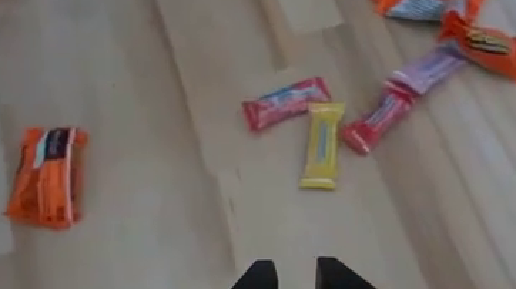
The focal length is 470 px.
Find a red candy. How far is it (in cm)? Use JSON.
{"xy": [281, 104], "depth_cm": 32.5}
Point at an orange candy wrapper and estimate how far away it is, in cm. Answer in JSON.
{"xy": [46, 197], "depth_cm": 30.2}
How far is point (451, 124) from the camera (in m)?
0.32
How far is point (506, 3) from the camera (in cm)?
35.6
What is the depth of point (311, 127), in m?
0.32
